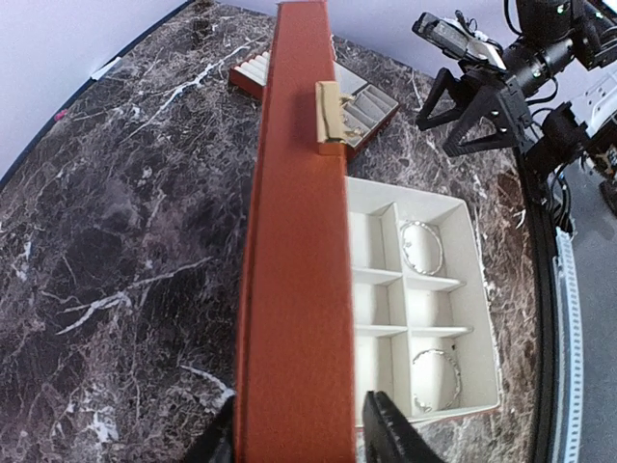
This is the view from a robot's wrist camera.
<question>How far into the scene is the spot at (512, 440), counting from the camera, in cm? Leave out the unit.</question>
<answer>28.1</answer>
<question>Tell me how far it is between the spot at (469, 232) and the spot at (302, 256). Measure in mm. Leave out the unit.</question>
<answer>317</answer>
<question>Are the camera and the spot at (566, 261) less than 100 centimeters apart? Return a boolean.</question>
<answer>True</answer>
